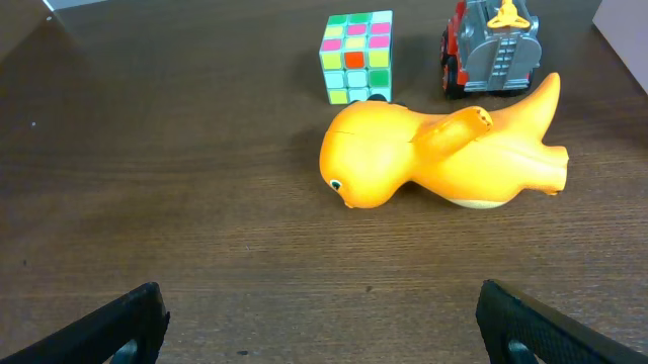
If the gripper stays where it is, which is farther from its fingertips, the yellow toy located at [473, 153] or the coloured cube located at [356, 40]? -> the coloured cube
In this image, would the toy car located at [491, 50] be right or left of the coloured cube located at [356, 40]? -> right
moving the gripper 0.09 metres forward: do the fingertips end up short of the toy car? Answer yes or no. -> yes
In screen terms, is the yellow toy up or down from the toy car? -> down
